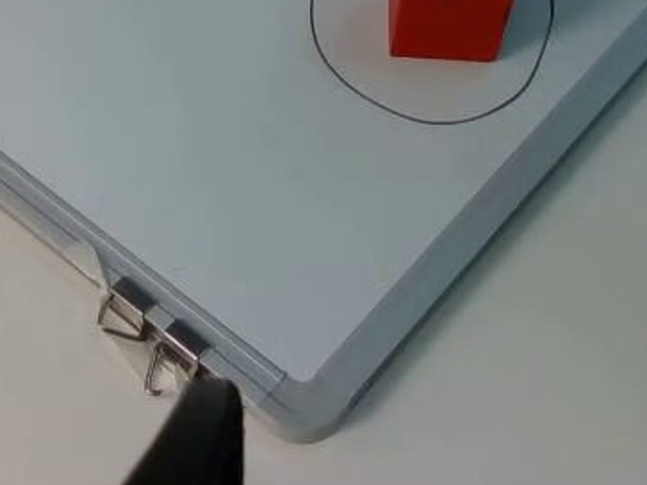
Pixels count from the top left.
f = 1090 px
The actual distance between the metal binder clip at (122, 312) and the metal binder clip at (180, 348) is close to 2.9 centimetres.
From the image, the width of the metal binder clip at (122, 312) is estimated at 1.8 centimetres.
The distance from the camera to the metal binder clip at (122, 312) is 43.0 centimetres.
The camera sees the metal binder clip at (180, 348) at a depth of 42.0 centimetres.
